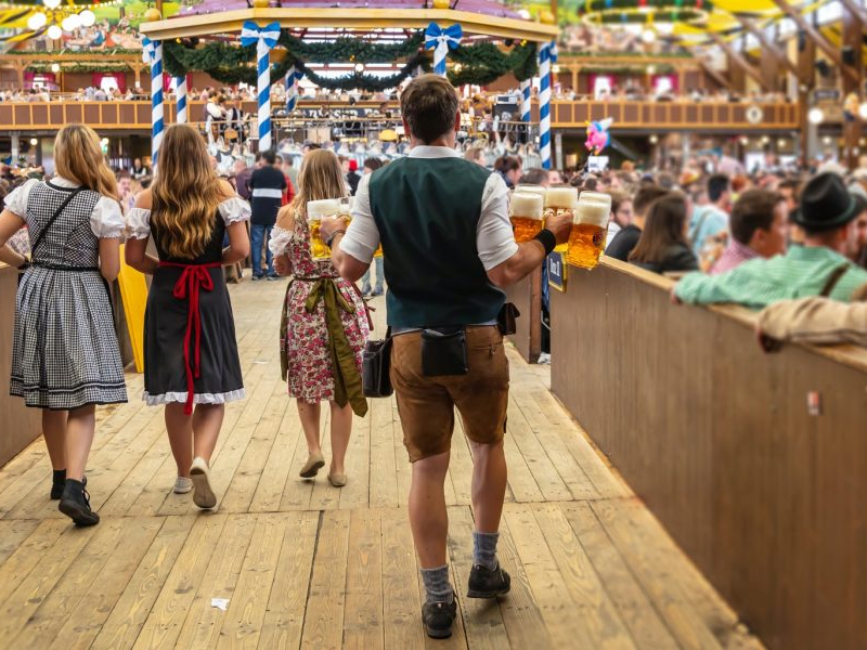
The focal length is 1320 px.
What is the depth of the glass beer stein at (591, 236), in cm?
338.1
